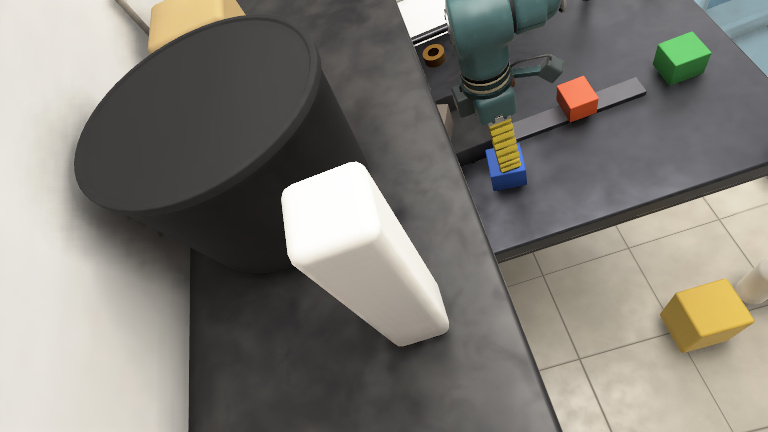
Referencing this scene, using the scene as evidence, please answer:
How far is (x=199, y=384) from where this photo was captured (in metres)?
0.431

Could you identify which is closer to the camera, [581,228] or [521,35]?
[581,228]

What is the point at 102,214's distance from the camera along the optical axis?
40.3 cm

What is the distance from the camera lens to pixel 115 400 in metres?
0.350

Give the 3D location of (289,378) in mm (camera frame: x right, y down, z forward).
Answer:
(-84, 144, 406)

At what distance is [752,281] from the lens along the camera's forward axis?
1.305 meters

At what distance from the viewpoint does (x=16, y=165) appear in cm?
33.8

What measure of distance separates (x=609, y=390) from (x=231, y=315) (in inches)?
52.83

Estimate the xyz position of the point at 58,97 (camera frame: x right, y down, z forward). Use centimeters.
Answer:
(-28.5, -10.4, 40.1)

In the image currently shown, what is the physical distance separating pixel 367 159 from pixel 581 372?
1278mm

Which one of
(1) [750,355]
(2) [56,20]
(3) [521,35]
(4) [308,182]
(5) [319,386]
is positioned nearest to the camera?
(4) [308,182]

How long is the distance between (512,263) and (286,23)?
144.8 cm

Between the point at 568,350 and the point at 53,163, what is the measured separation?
4.902 feet

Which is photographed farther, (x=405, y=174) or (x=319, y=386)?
(x=405, y=174)

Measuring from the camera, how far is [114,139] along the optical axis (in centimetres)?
38.0

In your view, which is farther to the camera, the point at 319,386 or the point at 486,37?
the point at 486,37

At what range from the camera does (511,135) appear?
0.640 metres

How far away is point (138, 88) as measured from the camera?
1.324 ft

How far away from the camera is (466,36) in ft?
1.657

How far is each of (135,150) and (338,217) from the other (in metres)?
0.232

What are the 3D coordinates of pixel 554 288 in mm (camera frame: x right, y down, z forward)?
(593, 252, 1590)

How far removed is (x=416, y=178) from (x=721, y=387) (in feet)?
4.540

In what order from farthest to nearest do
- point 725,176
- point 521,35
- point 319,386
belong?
point 521,35 > point 725,176 > point 319,386
